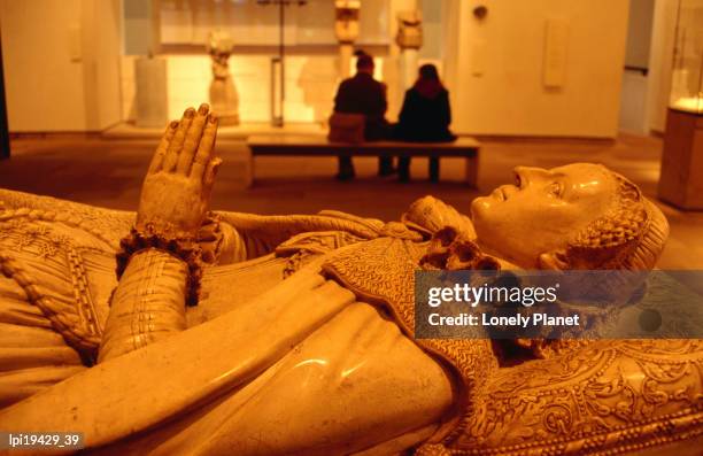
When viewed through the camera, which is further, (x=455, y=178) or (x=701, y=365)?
(x=455, y=178)

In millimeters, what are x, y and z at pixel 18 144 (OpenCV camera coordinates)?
(-4720, -1190, 11688)

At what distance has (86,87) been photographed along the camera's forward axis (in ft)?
41.1

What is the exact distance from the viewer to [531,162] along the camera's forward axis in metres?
10.7

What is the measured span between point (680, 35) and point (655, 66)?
651 centimetres

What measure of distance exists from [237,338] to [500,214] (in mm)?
897

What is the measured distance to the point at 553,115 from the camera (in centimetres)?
1335

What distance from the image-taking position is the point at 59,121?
12492 millimetres

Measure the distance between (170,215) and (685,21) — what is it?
25.4ft

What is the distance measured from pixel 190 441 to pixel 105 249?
1.09m

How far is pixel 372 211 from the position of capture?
24.4 feet

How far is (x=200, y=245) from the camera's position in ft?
9.39

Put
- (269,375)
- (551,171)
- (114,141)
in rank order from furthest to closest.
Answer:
(114,141)
(551,171)
(269,375)

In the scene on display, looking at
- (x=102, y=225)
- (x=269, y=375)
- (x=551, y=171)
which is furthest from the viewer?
(x=102, y=225)

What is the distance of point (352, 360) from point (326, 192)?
6.51 m

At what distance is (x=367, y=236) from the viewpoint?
9.18 ft

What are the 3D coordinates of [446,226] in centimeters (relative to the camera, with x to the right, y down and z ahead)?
(27, 0, 238)

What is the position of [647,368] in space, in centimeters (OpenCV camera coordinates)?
(80, 38, 223)

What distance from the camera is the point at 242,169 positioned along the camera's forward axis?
9953 mm

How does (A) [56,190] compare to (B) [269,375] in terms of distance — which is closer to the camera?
(B) [269,375]

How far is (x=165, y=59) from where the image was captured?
44.7ft

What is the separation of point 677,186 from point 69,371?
23.2 ft

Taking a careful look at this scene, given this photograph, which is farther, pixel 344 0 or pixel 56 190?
pixel 344 0
